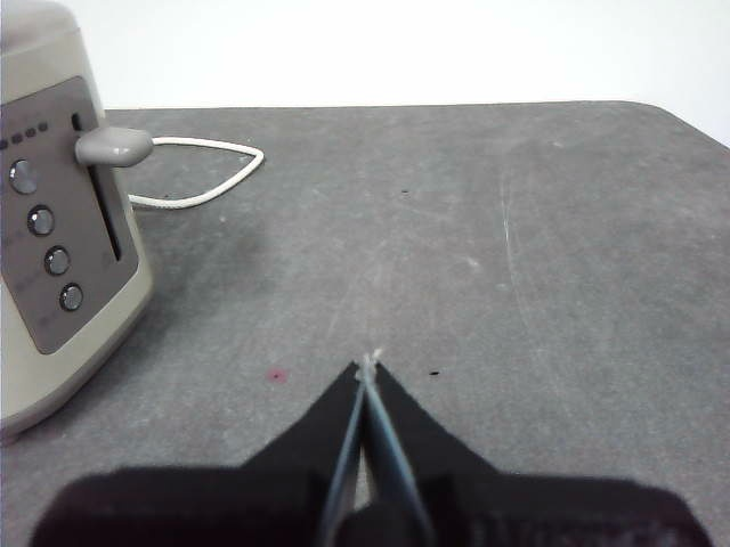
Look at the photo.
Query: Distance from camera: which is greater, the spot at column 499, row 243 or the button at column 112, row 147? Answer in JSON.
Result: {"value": "spot at column 499, row 243"}
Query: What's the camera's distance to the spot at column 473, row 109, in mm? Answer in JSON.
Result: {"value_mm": 698}
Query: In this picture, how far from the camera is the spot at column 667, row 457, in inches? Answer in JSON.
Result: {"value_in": 9.7}
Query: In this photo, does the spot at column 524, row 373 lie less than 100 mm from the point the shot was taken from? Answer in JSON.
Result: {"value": false}
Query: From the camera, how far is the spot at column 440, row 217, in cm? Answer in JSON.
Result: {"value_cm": 45.0}
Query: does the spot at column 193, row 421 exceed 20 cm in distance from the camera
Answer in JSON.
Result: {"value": true}
